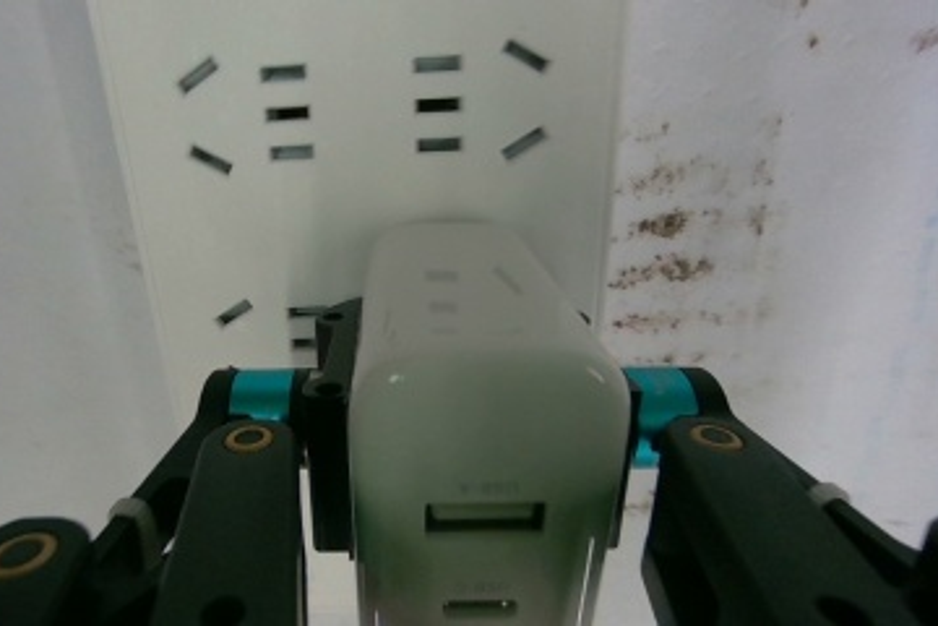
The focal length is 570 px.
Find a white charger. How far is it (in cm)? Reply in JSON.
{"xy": [491, 397], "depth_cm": 5.7}
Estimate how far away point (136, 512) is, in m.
0.066
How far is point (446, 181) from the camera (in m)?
0.097
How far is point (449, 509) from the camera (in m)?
0.063
